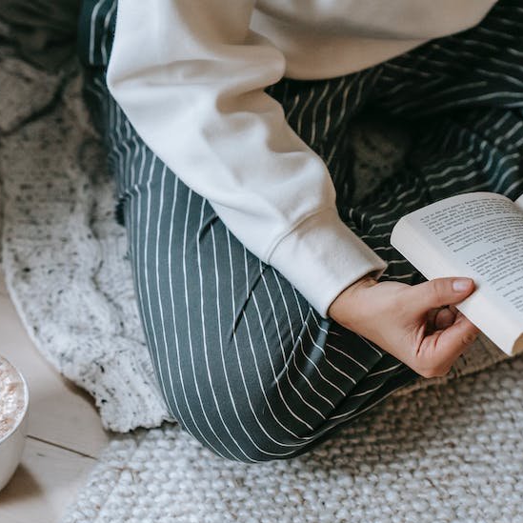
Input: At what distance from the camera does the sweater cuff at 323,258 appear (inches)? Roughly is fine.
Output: about 37 inches
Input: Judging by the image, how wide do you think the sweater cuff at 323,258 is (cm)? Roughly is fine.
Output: about 8 centimeters
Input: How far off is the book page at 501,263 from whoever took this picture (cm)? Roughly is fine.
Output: about 89 centimeters
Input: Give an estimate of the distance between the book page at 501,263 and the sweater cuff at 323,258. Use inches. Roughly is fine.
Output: about 5 inches
